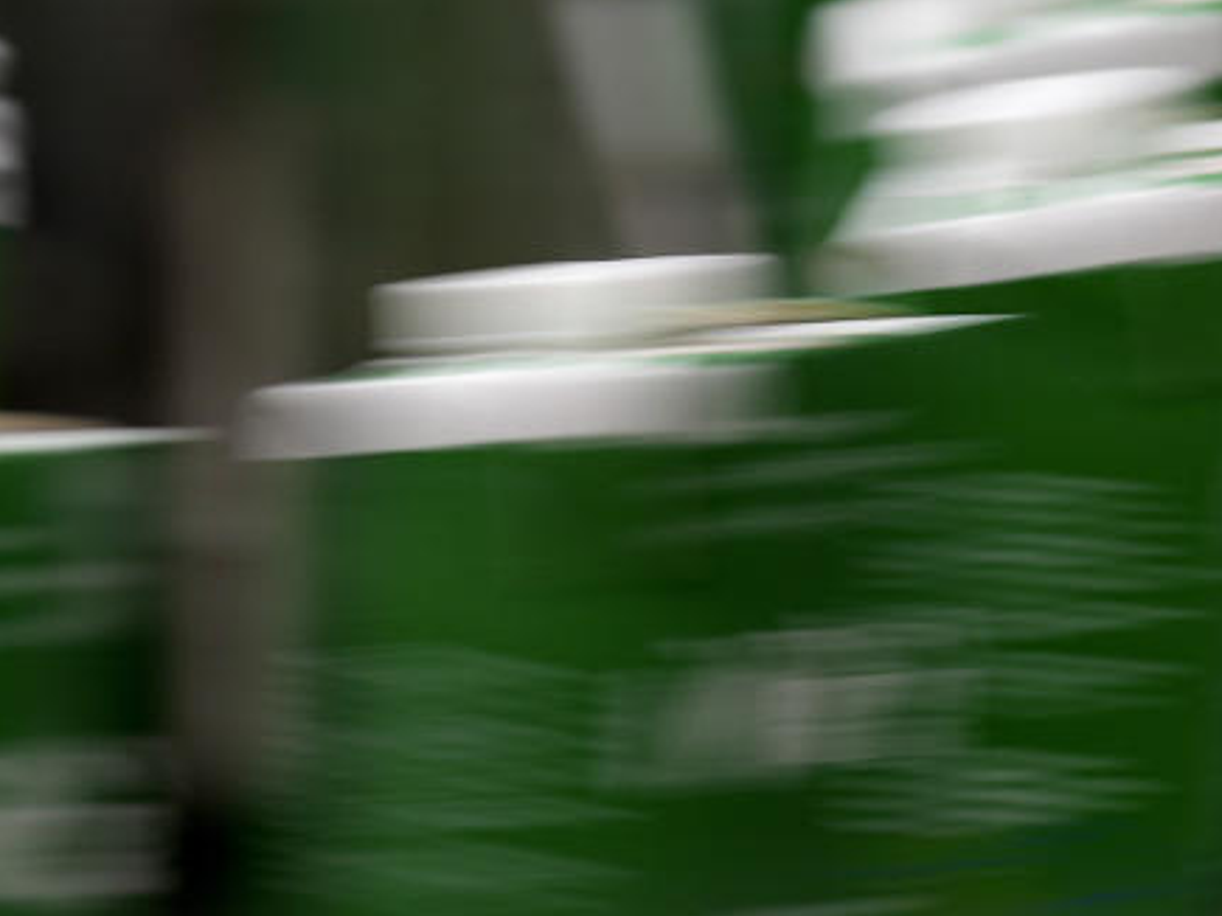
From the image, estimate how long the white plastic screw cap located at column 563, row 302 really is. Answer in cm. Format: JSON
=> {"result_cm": 3.8}
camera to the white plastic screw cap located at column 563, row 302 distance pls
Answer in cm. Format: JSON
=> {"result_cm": 43.4}
